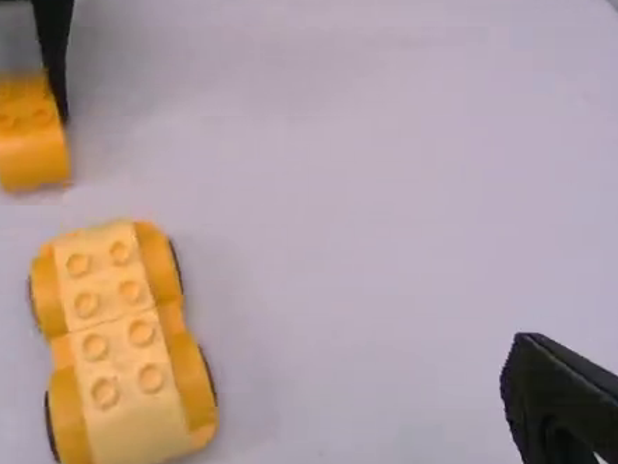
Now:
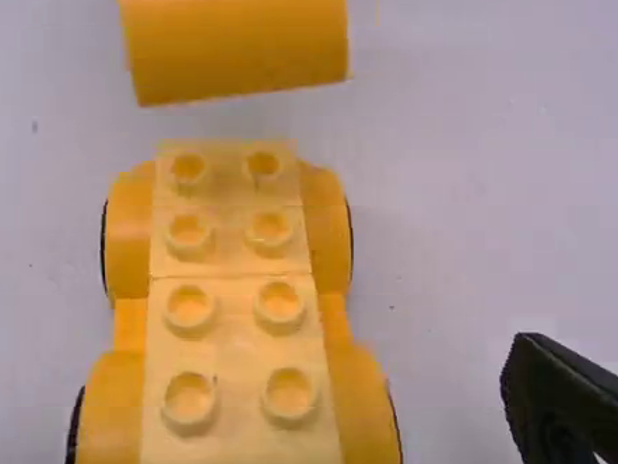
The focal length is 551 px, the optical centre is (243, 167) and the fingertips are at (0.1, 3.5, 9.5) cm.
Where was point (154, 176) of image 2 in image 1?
[56, 267]
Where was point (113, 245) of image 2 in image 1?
[40, 304]
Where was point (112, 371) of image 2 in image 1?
[61, 380]
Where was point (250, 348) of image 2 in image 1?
[128, 359]
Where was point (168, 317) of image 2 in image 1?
[84, 353]
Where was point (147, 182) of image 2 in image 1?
[51, 266]
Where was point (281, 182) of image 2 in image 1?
[130, 258]
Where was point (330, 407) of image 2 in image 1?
[172, 378]
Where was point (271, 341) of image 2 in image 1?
[138, 352]
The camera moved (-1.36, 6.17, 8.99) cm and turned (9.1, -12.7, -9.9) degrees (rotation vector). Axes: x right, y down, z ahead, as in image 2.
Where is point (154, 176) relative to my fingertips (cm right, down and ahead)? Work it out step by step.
Same point in image 1: (56, 267)
Lens distortion: small
Corrected for the turn = (56, 267) rotated by (-9.1, 12.7, 9.9) degrees = (159, 330)
Shift in y = 330 - 176 = 154 px
Pixels from centre = 330 - 167 = 163 px
Depth = (focal length · move down - pixels from centre · move ahead) / shift = (551 · 6.17 - 163 · 8.99) / 154 = (3399.67 - 1465.37) / 154 = 1934.3 / 154 = 12.6 cm
Right of the camera = (x - centre x) · depth / focal length = (154 - 243) · 12.6 / 551 = -2.0 cm
Down from the camera = (y - centre y) · depth / focal length = (176 - 167) · 12.6 / 551 = 0.2 cm
From the fingertips = (right, down, depth) - fingertips = (-2.0, 0.2, 12.6) - (0.1, 3.5, 9.5) = (-2.1, -3.3, 3.1) cm
Would closing now pinch that exact spot? no
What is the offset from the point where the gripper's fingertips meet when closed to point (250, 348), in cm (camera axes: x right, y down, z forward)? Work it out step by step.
Same point in image 1: (128, 359)
Lens distortion: small
Corrected for the turn = (128, 359) rotated by (-9.1, 12.7, 9.9) degrees = (208, 443)
Shift in y = 443 - 348 = 95 px
Pixels from centre = 443 - 167 = 276 px
Depth = (focal length · move down - pixels from centre · move ahead) / shift = (551 · 6.17 - 276 · 8.99) / 95 = (3399.67 - 2481.24) / 95 = 918.43 / 95 = 9.7 cm
Right of the camera = (x - centre x) · depth / focal length = (250 - 243) · 9.7 / 551 = 0.1 cm
Down from the camera = (y - centre y) · depth / focal length = (348 - 167) · 9.7 / 551 = 3.2 cm
From the fingertips = (right, down, depth) - fingertips = (0.1, 3.2, 9.7) - (0.1, 3.5, 9.5) = (0.0, -0.3, 0.2) cm
Would closing now pinch that exact spot? yes
